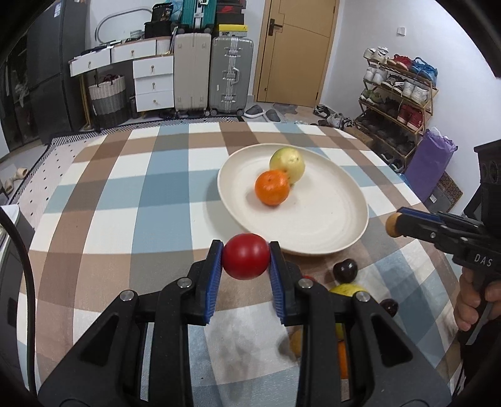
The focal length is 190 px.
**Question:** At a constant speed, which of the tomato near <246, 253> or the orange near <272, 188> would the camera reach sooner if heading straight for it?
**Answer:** The tomato.

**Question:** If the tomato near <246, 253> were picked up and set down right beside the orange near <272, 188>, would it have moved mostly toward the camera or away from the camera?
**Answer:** Away from the camera.

